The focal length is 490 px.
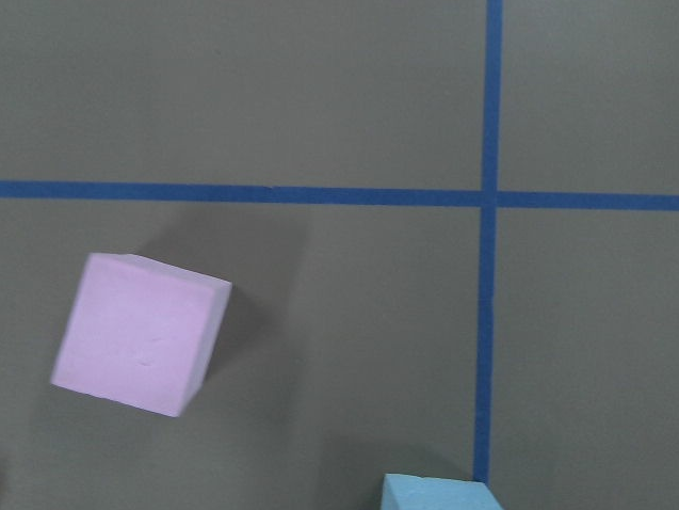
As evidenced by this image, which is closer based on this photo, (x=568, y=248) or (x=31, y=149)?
(x=31, y=149)

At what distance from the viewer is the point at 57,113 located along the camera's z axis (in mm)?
267

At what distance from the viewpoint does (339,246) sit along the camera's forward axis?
28.3 cm

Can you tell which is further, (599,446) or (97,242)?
(599,446)

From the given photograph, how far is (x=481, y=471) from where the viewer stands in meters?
0.293

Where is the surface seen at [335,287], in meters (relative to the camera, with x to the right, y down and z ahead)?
(-0.002, 0.019, 0.283)

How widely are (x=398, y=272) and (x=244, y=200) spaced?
0.097 m

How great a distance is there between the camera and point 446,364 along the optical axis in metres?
0.290

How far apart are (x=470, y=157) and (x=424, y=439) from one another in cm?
16.7

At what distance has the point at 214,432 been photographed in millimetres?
279

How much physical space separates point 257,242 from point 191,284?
67mm

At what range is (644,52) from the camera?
0.971 ft

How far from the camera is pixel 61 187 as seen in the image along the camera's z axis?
0.878 feet

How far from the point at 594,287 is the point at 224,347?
221mm

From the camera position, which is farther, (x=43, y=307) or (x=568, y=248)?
(x=568, y=248)

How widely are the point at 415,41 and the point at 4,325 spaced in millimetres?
277

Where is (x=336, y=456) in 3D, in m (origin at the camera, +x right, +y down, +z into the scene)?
(-0.002, 0.116, 0.285)

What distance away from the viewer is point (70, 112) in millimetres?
267

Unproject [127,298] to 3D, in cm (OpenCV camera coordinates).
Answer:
(-9.1, 1.9, 21.3)

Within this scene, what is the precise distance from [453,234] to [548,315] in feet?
0.248

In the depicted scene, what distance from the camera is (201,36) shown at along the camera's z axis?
0.272 meters
